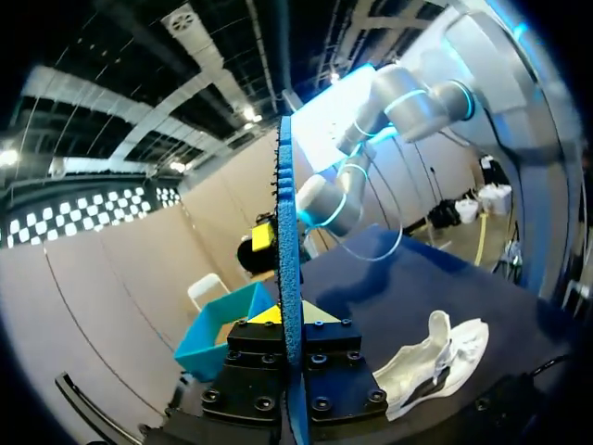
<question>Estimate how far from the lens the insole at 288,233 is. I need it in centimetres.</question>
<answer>7.5 centimetres</answer>
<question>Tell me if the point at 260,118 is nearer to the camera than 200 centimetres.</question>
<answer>nope</answer>
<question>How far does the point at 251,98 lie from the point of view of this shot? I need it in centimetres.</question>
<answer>475.1 centimetres</answer>
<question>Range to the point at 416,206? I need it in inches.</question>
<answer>82.6 inches</answer>
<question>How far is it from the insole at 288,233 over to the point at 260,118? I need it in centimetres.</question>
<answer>690.4 centimetres</answer>
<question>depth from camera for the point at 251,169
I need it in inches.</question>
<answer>91.3 inches</answer>
